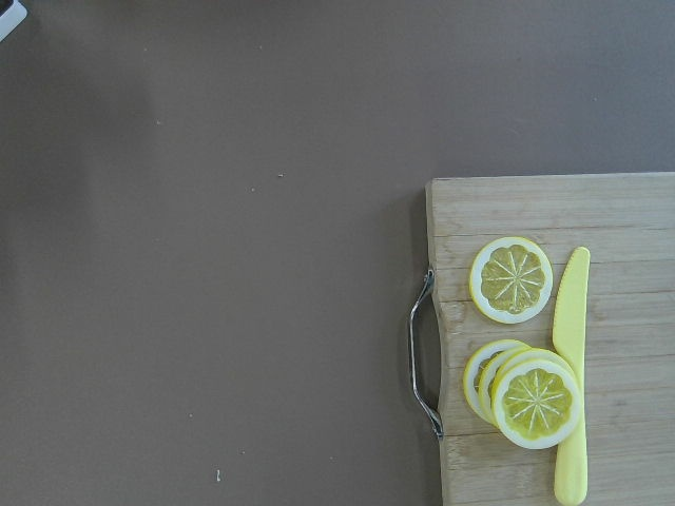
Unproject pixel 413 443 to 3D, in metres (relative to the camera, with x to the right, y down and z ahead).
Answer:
(0.054, 0.132, 0.346)

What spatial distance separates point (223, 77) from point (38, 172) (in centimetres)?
14.4

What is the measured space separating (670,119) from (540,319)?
19.4 centimetres

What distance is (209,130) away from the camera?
0.350 m

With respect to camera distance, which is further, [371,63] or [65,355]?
[371,63]

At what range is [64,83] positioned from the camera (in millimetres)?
344

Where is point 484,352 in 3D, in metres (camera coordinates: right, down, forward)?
(0.100, 0.066, 0.335)

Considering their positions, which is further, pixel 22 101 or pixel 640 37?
pixel 640 37

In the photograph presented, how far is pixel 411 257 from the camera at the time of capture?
0.355 m

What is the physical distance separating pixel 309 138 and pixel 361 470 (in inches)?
9.38

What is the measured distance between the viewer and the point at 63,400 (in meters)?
0.329

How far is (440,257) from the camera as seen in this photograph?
340mm

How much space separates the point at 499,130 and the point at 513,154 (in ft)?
0.068

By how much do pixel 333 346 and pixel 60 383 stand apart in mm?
186

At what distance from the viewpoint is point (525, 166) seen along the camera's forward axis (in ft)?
1.204

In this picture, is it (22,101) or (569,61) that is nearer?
(22,101)

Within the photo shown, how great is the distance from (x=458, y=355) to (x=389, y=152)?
15.3 cm

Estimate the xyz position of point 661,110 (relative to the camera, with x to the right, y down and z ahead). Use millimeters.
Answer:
(251, -113, 378)

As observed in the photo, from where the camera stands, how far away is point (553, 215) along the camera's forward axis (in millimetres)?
349

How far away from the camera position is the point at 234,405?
0.338 m

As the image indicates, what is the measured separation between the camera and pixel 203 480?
0.333m
